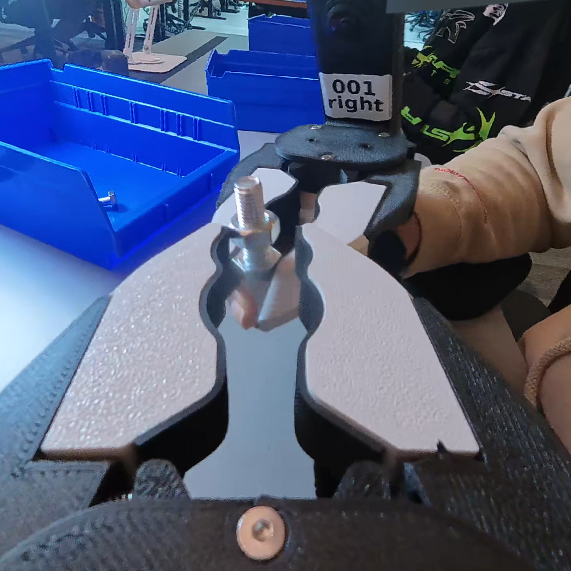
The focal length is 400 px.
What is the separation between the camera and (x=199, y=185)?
40.5 centimetres

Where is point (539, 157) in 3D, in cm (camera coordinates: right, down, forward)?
(20.4, -10.7, 33.2)

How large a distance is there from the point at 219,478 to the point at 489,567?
0.205 m

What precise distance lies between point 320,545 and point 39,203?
361 millimetres

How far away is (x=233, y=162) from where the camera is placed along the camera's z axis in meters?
0.451

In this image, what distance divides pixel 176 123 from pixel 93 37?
4908 millimetres

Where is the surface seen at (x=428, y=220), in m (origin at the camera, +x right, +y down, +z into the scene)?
(0.105, -0.051, 0.303)

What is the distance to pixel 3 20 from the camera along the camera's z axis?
10.064 ft

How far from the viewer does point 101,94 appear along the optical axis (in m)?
0.479

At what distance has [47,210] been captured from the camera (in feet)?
1.070

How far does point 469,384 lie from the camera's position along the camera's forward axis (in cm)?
7.8

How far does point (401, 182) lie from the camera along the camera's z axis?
193 mm

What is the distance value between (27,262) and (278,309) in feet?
0.996

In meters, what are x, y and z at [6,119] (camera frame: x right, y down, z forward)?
(-0.348, -0.210, 0.469)

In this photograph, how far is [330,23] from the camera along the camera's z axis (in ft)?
0.619

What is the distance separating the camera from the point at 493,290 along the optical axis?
0.365 metres
